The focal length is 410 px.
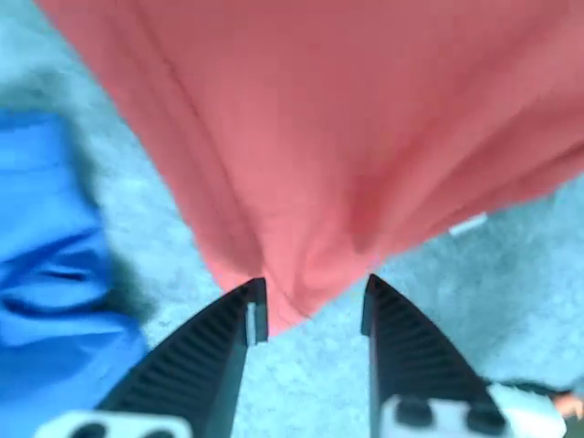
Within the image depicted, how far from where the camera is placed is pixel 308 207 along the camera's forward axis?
146 mm

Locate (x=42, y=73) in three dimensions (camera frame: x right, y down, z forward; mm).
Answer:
(-66, -39, 109)

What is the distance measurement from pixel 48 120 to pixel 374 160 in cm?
9.7

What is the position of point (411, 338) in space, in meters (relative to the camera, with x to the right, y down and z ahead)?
(0.029, 0.028, 0.098)

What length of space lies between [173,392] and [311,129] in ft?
0.277

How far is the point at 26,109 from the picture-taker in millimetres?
114

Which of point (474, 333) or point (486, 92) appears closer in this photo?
point (486, 92)

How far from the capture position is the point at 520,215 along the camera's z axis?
16.6 centimetres

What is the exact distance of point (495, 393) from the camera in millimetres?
225

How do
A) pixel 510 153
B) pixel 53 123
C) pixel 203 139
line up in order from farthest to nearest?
pixel 510 153
pixel 203 139
pixel 53 123

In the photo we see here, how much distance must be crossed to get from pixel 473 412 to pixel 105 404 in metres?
0.069

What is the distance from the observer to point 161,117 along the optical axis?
121mm

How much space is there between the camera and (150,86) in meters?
0.115

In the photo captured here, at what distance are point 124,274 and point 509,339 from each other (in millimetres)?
189

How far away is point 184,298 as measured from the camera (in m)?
0.163

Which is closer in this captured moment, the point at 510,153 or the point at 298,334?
the point at 510,153

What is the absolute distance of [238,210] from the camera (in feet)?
0.471

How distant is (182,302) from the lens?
0.537 feet

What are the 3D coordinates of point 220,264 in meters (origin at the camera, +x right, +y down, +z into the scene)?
(-0.027, 0.017, 0.156)

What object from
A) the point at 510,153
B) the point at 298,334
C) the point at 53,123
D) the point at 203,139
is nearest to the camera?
the point at 53,123

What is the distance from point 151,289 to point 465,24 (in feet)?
0.453

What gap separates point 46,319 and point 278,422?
0.459 ft

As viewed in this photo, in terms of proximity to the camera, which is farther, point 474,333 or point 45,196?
point 474,333
